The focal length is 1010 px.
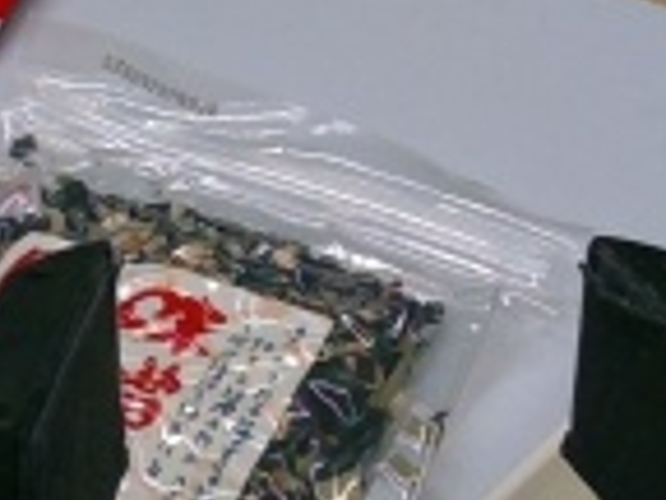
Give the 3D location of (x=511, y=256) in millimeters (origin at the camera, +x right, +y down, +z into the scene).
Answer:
(51, 2, 299)

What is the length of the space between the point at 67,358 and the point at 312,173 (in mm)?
243

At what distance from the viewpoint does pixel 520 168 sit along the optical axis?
350 millimetres

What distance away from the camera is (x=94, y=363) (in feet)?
0.291

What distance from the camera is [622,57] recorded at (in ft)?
1.329

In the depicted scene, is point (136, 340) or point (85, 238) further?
point (85, 238)

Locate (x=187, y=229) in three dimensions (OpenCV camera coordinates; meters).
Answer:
(-0.044, -0.006, 0.302)

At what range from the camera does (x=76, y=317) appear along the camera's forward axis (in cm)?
8.6

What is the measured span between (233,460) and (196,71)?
0.196 metres

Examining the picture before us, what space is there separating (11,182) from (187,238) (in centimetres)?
6.6

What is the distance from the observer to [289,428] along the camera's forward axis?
248 millimetres

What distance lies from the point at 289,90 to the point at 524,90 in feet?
0.293

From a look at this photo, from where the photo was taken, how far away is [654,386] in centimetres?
8.5

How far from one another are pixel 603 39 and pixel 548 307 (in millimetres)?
167

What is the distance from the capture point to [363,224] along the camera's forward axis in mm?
306

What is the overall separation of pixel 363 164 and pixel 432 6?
13.6 centimetres

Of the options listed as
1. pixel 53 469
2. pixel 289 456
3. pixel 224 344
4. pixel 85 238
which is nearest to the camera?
pixel 53 469

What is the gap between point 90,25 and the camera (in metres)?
0.416

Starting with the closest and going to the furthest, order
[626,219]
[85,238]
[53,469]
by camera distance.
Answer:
[53,469], [85,238], [626,219]

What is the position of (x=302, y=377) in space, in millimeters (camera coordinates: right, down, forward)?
(-8, 33, 260)

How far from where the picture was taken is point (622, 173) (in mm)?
350

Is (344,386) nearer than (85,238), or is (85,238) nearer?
(344,386)
